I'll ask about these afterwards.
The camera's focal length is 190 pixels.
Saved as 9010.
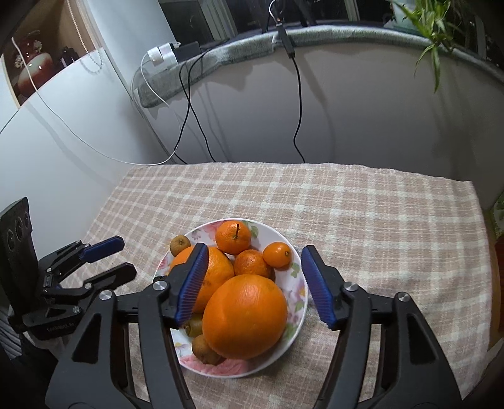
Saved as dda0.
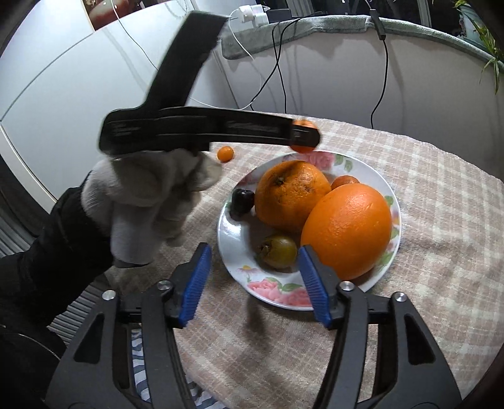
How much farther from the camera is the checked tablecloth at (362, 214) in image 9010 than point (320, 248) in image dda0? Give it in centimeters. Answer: 9.8
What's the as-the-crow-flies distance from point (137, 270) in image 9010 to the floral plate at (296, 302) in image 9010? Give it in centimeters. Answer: 25.1
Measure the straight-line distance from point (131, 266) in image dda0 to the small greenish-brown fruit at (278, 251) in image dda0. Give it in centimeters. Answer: 13.3
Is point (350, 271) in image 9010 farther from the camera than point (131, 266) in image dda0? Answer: Yes
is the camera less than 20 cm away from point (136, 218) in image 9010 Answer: No
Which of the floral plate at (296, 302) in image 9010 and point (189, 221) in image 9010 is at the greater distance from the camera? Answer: point (189, 221) in image 9010
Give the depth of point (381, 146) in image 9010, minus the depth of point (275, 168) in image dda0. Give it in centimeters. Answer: 17.8
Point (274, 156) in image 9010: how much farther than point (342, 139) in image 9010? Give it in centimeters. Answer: 11.3
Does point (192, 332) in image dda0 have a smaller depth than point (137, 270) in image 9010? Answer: Yes
